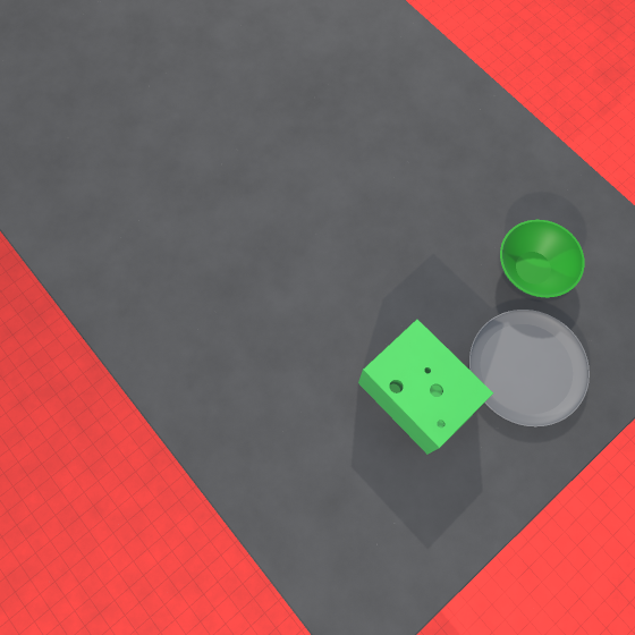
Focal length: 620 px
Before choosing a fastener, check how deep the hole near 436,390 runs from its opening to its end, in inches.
0.2
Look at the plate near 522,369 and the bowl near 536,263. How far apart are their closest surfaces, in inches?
0.7
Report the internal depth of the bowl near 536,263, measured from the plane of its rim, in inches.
1.2
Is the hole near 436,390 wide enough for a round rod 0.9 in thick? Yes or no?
No
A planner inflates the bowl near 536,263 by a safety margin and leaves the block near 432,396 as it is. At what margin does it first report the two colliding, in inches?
4.8
